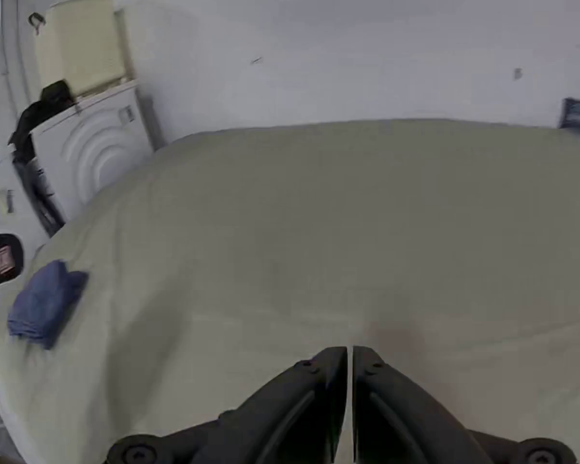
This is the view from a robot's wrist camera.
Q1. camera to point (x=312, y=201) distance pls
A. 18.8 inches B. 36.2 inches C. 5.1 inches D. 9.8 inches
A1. A.

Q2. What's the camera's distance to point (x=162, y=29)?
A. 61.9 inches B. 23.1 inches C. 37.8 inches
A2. C.

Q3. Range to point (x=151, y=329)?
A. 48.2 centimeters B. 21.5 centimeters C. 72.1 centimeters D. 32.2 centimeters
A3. D.

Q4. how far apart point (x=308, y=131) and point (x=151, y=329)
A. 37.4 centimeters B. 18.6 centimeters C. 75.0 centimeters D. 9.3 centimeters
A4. C.

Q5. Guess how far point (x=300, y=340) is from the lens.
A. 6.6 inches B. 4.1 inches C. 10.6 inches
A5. C.

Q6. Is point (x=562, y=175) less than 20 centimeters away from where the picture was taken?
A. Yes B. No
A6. B.

